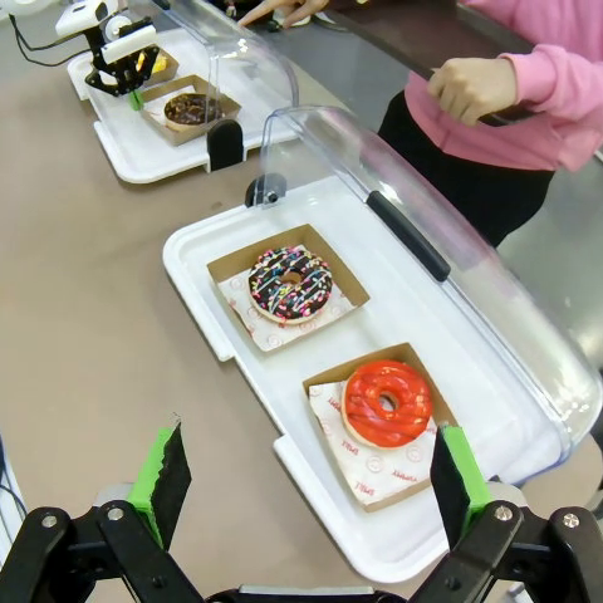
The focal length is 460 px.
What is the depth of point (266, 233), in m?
0.56
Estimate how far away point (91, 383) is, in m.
0.45
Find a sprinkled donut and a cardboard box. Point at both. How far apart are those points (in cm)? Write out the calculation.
Sprinkled donut: pixel (289, 277), depth ≈ 50.1 cm
Cardboard box: pixel (161, 93), depth ≈ 71.5 cm
Difference in the image plane ≈ 41.8 cm
Depth difference = 71.5 − 50.1 = 21.4 cm
Straight-line distance = √(difference in the image plane² + depth difference²) = √(41.8² + 21.4²) = 47.0 cm
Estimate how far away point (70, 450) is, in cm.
40.7
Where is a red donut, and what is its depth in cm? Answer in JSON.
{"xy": [381, 383], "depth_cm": 44.8}
